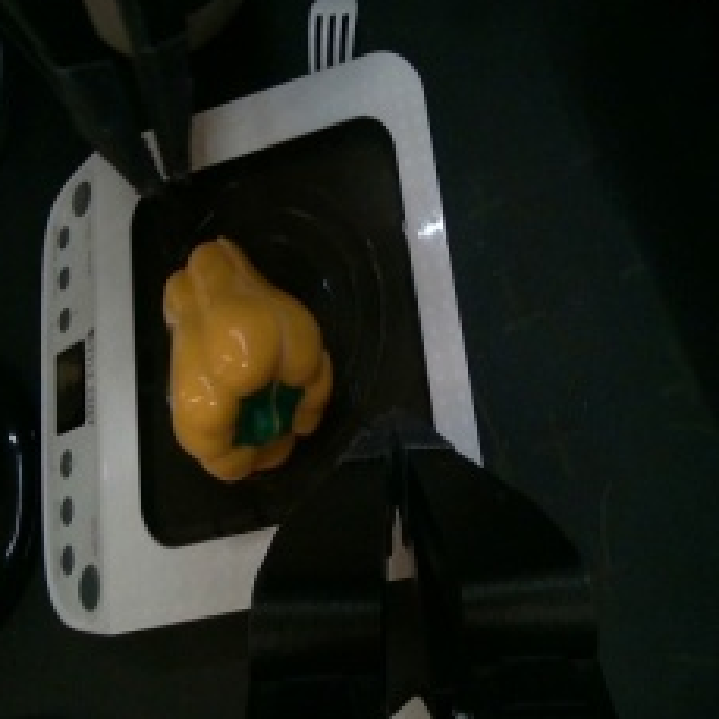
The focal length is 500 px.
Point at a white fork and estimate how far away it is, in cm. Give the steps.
Location: (331, 20)
Edges: (309, 25), (353, 25)
Size in pixels = 353 - 309 = 44 px
Actual size ~ 2.2 cm
Depth = focal length * actual size / size in pixels = 500 * 2.2 / 44 = 25.0 cm
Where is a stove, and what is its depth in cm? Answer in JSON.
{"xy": [428, 230], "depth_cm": 18.7}
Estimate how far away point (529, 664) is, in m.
0.071
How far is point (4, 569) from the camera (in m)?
0.217
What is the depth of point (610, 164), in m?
0.212
